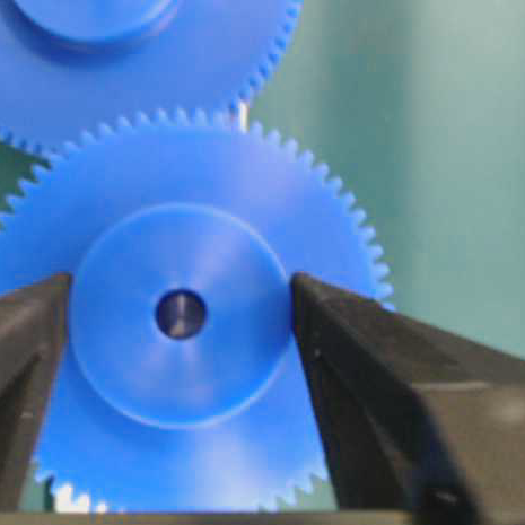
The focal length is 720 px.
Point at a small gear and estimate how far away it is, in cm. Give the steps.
Location: (181, 373)
Edges: (126, 120), (259, 504)
Span in the image = √((259 − 126)² + (504 − 120)²) = 406 px
Physical span ≈ 9.4 cm
Distance from the camera = focal length × physical span / span in the image = 720 × 9.4 / 406 = 16.7 cm
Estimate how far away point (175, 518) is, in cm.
7.5
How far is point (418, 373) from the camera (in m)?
0.092
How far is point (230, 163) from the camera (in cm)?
16.5
